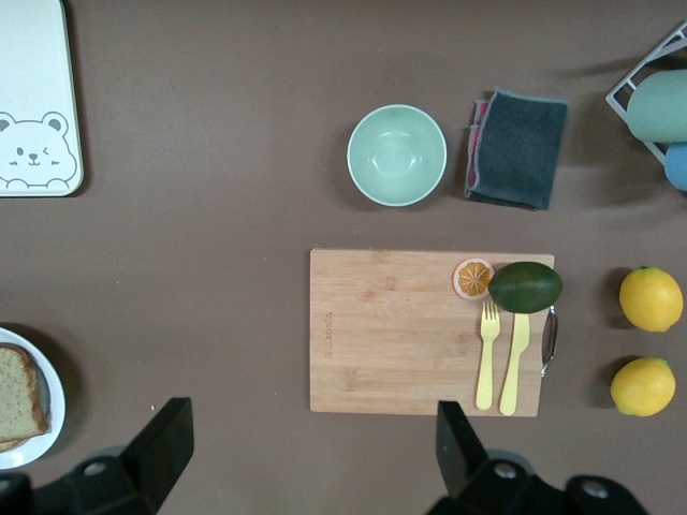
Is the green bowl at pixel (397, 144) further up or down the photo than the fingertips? The green bowl at pixel (397, 144) is further up in the photo.
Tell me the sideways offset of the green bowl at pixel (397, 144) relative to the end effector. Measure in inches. From here, 3.2 in to the right.
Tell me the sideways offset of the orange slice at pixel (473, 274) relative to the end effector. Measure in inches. From here, 7.3 in to the right.
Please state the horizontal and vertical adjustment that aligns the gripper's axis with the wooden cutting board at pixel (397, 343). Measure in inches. The in-plane displacement from the gripper axis to the wooden cutting board at pixel (397, 343) amounts to 3.4 in to the right and 4.2 in down.
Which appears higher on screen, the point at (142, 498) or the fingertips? The fingertips are higher in the photo.
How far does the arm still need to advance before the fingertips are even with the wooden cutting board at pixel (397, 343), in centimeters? The wooden cutting board at pixel (397, 343) is 40.8 cm ahead.
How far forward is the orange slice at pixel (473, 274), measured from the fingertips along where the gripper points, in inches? I'd say 15.5 in.
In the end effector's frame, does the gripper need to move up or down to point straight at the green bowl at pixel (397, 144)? To aim directly at the green bowl at pixel (397, 144), the end effector must shift, in its own frame, up.
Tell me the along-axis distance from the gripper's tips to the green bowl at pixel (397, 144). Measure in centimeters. Looks like 39.4 cm.
